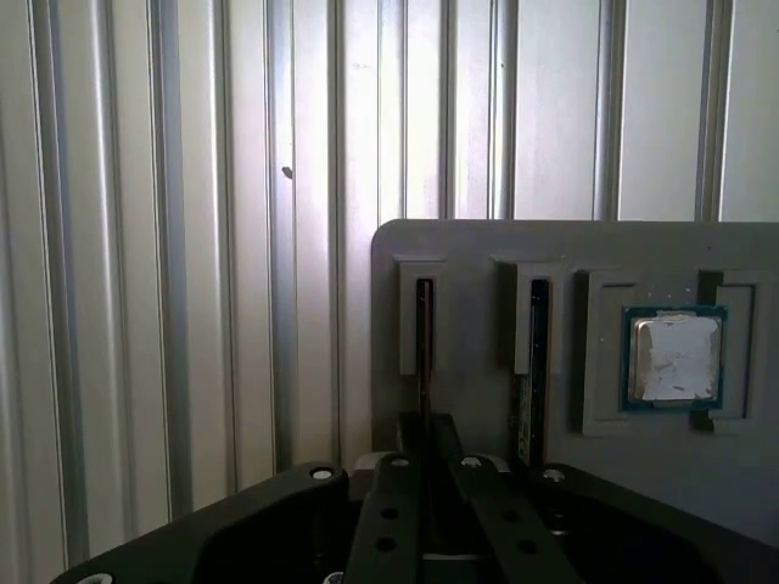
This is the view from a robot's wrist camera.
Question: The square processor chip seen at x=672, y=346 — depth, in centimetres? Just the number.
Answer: 16.2

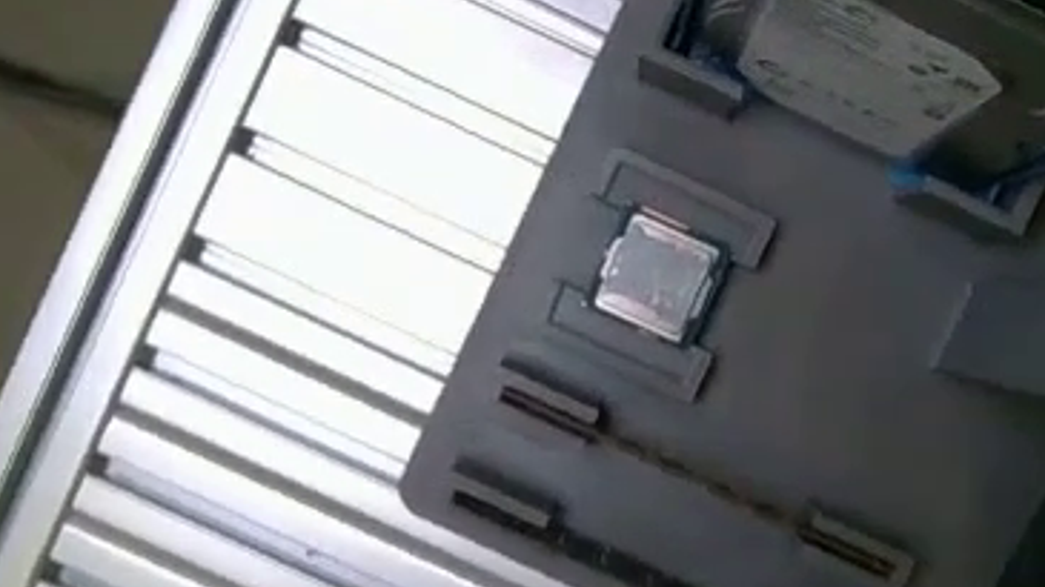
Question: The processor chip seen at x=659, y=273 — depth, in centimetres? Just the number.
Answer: 35.8

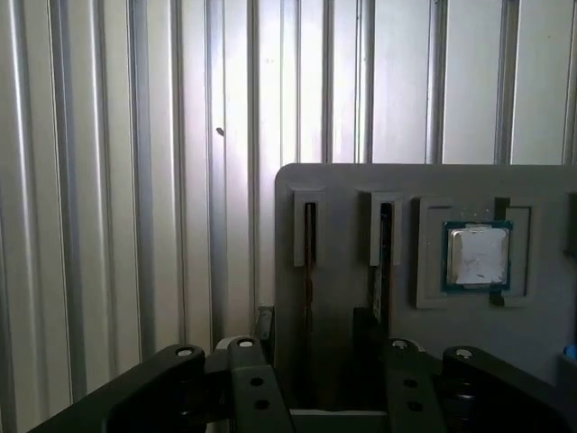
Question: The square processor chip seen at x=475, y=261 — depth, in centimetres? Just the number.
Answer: 18.1

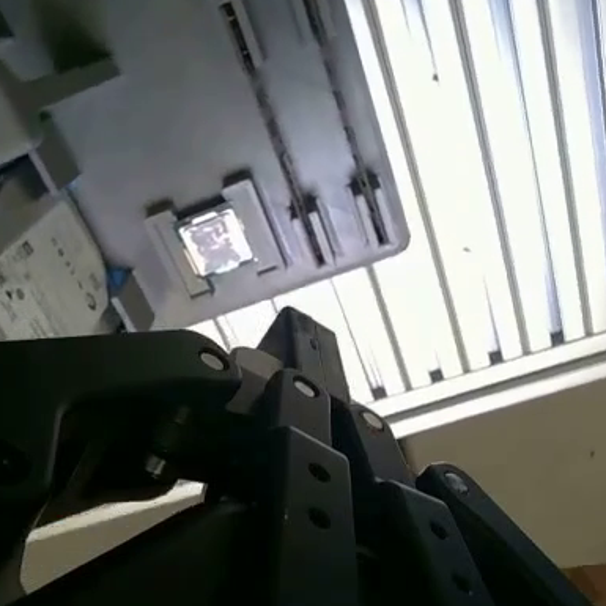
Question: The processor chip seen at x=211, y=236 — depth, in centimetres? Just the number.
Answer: 34.7

